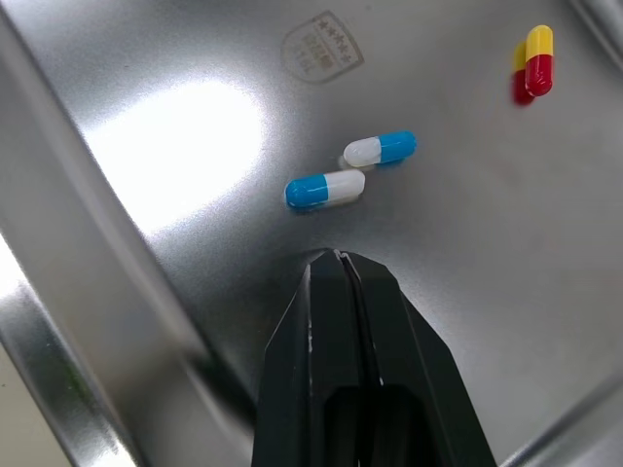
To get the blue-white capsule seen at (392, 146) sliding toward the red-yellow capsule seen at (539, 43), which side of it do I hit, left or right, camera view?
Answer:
left
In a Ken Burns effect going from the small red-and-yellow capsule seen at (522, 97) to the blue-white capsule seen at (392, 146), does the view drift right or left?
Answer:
left
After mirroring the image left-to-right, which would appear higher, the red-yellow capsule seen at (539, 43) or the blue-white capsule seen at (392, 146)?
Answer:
the red-yellow capsule
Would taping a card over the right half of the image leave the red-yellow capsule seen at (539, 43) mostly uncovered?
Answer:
no
